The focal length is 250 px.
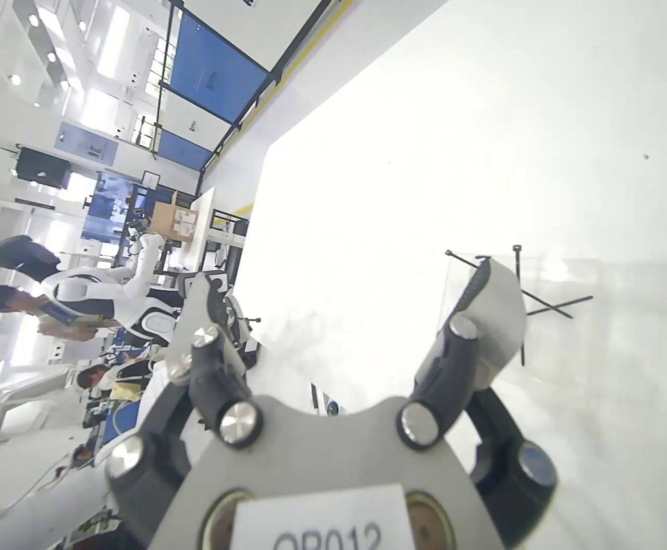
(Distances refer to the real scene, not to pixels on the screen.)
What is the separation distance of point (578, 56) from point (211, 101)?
14.661 ft

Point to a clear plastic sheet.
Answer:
(573, 280)

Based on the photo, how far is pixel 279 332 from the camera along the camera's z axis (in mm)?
496

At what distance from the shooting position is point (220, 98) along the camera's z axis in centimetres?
338.4

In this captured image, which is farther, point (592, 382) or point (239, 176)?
point (239, 176)

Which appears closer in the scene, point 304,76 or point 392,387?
point 392,387

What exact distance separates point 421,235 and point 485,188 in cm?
8.1

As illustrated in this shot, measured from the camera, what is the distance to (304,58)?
2400mm

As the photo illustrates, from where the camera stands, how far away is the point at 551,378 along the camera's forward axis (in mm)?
176

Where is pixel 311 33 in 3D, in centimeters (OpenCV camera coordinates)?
(-25.1, -233.5, 235.7)

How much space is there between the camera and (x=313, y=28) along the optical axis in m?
2.32

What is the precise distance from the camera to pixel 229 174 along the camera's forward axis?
3.81 m

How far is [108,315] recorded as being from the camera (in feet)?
4.83

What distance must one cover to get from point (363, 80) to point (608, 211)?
0.44m

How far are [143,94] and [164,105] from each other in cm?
129.3

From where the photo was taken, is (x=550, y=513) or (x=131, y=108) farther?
(x=131, y=108)

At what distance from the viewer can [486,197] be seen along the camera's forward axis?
24.0cm

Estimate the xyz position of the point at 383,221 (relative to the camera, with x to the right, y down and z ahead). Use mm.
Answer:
(69, -62, 341)
